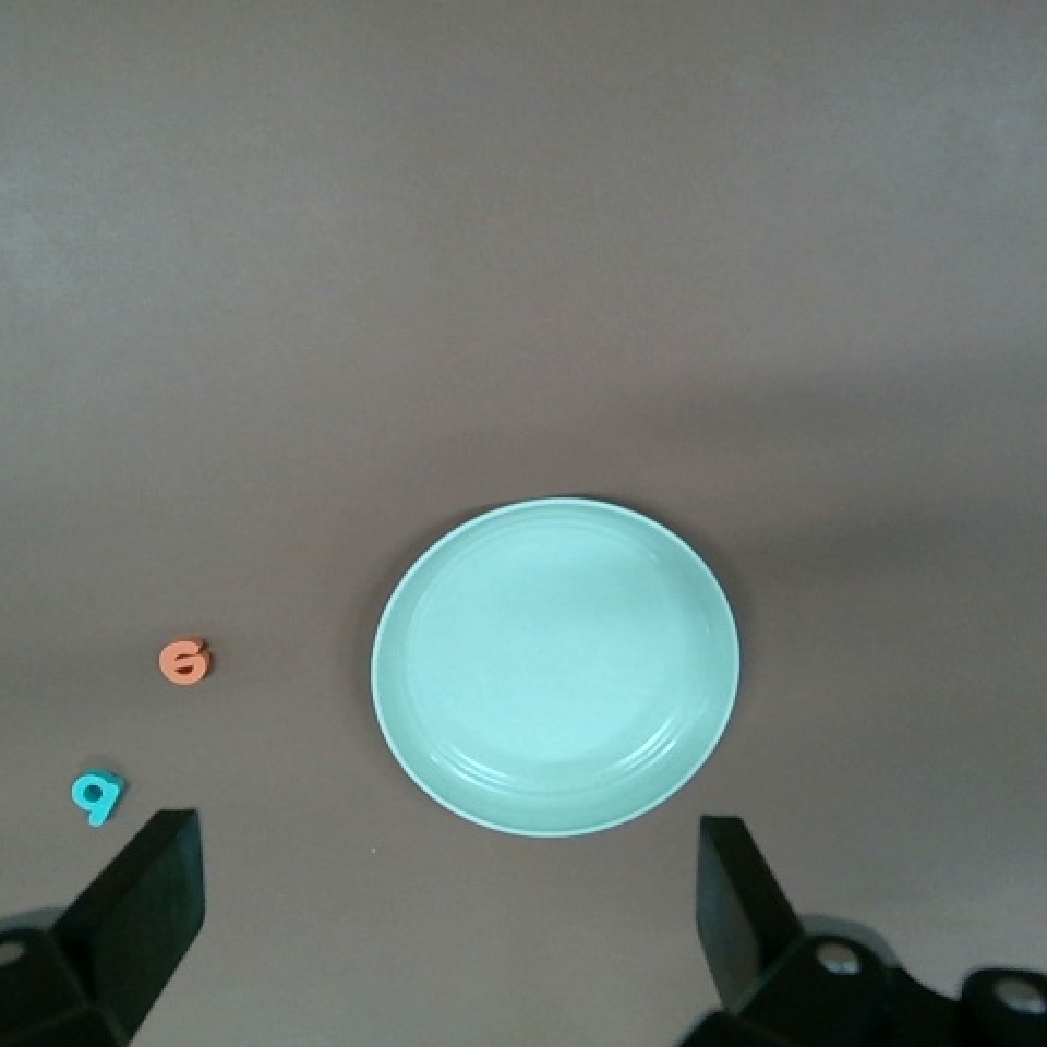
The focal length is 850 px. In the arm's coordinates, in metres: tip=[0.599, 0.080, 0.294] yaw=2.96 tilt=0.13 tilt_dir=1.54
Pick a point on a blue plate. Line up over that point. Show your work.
Blue plate: pixel (559, 648)
Where the gripper would land: (475, 514)
Gap right in the picture ≈ 0.045 m
Gap up in the picture ≈ -0.083 m
Picture right, in the arm's axes = (cos(yaw), sin(yaw)) = (cos(2.96), sin(2.96)) = (-0.984, 0.181)
Picture up, in the arm's axes = (-sin(yaw), cos(yaw)) = (-0.181, -0.984)
Move = gap right · picture right + gap up · picture up = 0.045 · (-0.984, 0.181) + (-0.083) · (-0.181, -0.984) = (-0.029, 0.090) m
Target = tip + move = (0.599, 0.080) + (-0.029, 0.090) = (0.570, 0.170) m
Distance to move = √((-0.029)² + 0.090²) = 0.095 m
Lined up before moving (within 0.02 m)? 0.095 ≥ 0.02, so no
